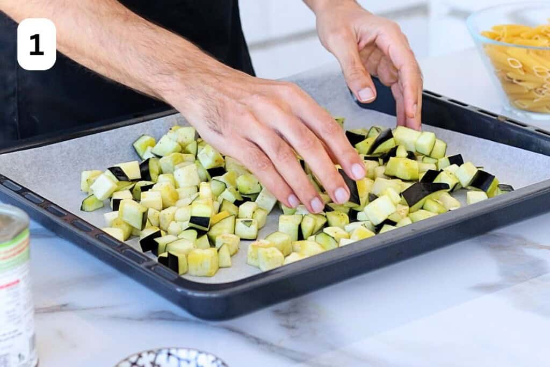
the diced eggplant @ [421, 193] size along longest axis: 1.5 inches.
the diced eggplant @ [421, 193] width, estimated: 0.7 inches.
